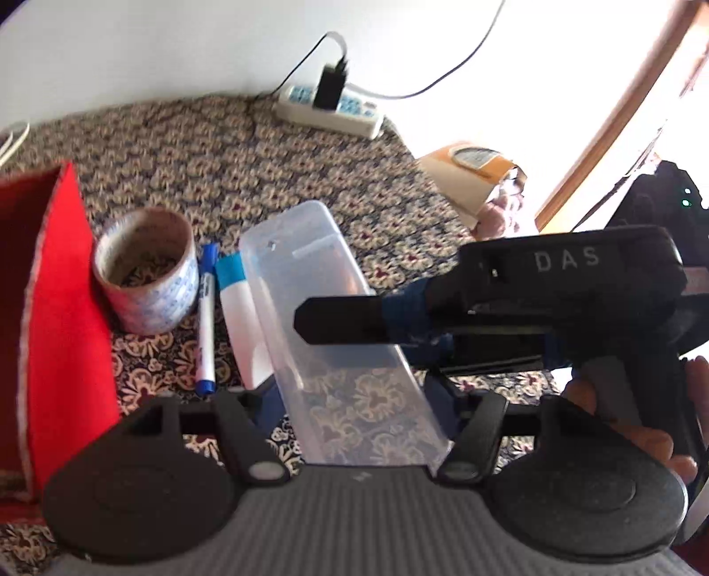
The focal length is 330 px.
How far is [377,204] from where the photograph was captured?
38.7 centimetres

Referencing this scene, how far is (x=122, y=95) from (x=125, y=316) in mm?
453

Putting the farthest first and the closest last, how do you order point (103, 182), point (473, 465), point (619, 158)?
point (619, 158) > point (103, 182) > point (473, 465)

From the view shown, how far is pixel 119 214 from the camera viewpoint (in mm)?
256

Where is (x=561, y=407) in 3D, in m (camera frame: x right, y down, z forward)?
(0.057, 0.034, 0.081)

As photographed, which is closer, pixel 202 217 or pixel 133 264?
pixel 133 264

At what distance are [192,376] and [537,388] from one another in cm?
32.2

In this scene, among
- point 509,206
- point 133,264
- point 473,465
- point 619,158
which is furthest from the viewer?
point 619,158

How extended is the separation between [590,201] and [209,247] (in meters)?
1.579

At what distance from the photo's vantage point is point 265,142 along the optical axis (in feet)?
1.294

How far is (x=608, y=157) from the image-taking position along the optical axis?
0.997 metres

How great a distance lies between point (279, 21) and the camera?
383 mm

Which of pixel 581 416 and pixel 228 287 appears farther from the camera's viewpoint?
pixel 228 287

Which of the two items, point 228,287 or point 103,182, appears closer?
point 228,287

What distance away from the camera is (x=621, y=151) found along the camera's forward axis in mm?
987

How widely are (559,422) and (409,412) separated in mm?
57

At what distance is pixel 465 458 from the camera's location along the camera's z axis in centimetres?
6.4

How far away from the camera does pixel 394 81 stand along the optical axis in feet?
1.827

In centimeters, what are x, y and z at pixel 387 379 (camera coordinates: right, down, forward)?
(0.7, 3.2, 12.1)

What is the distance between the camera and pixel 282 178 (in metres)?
0.361

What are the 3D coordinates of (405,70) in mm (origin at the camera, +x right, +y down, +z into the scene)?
(71, -443, 541)

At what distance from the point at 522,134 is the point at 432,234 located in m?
0.686

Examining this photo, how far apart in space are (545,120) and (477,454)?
1035mm
